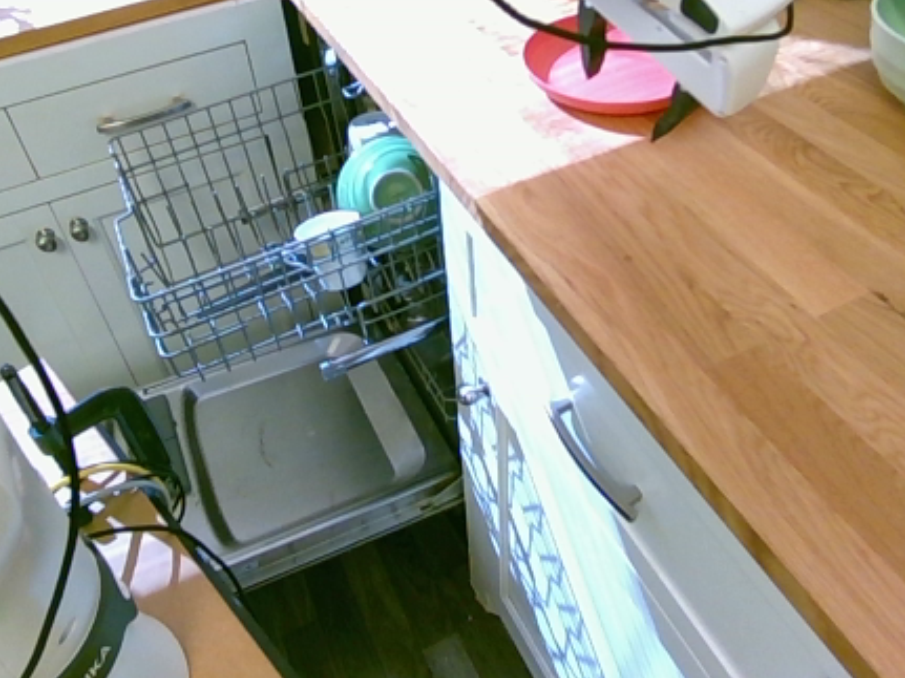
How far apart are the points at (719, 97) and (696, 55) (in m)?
0.04
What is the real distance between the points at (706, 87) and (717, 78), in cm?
1.6
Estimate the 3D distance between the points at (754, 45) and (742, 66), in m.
0.02
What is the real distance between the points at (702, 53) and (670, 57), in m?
0.04
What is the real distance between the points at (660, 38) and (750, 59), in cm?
7.9
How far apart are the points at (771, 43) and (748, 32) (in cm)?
2.2
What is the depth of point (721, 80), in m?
0.58
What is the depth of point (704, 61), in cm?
58.5
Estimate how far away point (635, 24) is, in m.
0.63
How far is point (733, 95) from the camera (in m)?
0.57
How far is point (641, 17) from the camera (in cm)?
61.9
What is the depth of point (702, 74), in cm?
59.4
